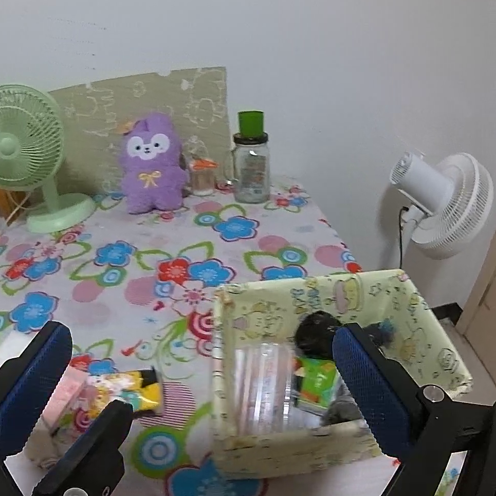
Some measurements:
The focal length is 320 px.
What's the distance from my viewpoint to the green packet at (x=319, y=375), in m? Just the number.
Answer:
0.254
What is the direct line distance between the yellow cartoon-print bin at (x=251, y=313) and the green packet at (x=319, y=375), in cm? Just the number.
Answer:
9.0
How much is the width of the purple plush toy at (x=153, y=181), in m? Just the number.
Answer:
0.125
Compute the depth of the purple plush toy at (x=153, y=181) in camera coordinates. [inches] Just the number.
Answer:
24.8
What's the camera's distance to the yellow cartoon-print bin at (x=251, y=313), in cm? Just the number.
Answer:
29.3
